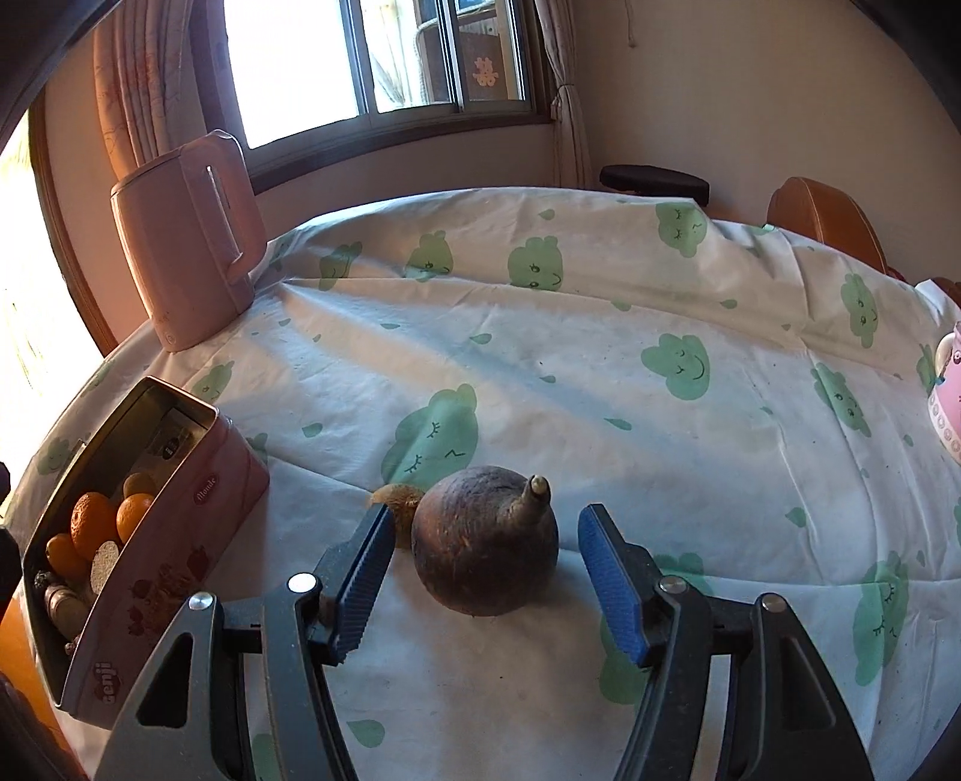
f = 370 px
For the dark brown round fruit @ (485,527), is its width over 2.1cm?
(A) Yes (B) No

A

